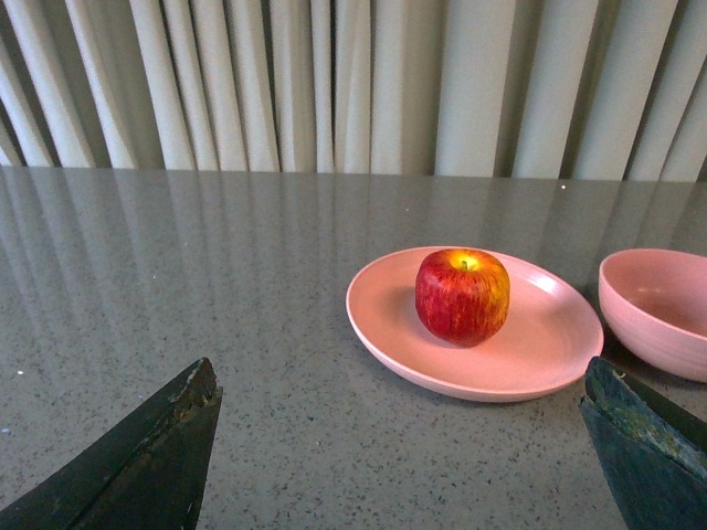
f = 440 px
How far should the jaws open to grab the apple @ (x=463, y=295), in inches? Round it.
3

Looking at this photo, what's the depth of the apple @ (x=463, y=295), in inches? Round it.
12

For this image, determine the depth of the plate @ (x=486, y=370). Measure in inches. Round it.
12

